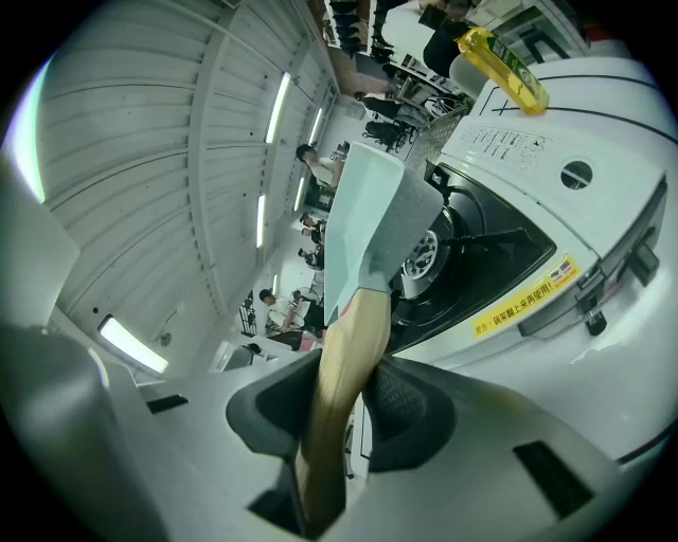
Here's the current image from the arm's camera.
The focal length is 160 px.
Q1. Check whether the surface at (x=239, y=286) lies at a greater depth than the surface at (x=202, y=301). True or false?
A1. true

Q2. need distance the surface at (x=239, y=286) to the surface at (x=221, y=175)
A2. Roughly 9.6 ft in a straight line.

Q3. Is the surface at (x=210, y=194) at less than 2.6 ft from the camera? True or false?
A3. false

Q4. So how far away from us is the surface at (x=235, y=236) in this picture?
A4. It's 10.1 ft away.

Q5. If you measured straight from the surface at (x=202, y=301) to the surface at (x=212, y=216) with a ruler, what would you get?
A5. About 5.3 ft, straight-line.

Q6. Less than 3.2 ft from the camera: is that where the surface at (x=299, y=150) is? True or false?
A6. false

